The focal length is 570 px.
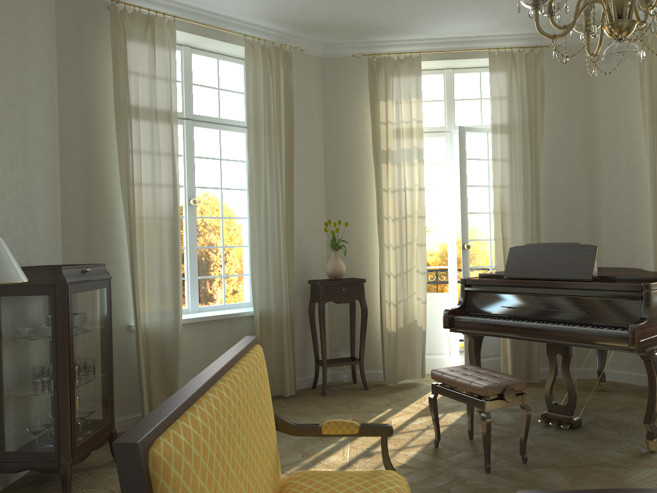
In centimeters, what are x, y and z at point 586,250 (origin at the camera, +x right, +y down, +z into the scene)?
(191, 3, 421)

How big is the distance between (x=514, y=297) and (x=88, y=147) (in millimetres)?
3569

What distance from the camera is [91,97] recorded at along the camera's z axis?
4.52 meters

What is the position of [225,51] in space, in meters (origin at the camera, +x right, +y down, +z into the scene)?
(-1.01, -1.92, 5.58)

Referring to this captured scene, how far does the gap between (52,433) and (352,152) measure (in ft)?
13.0

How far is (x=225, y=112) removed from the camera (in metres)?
5.70

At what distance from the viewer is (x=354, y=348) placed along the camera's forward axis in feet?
19.5

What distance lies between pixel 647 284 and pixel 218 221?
12.3 ft

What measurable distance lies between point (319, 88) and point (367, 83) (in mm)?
511

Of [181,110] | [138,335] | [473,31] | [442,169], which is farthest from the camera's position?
[442,169]

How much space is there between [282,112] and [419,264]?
2070 mm

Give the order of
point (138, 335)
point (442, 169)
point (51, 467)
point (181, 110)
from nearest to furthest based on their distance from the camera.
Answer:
point (51, 467) → point (138, 335) → point (181, 110) → point (442, 169)

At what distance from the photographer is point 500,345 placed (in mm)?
5875

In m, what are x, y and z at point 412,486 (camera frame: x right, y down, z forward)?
(0.51, 1.45, 3.43)

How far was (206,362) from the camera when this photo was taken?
5159 mm

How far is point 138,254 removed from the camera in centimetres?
461

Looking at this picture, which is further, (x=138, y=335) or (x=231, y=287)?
(x=231, y=287)

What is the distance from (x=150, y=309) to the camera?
4652mm

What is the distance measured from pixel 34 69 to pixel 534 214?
15.2ft

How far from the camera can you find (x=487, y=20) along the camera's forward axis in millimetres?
5517

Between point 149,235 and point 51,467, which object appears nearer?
point 51,467

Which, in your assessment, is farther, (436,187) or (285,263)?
(436,187)

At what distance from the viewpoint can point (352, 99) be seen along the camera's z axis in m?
6.11
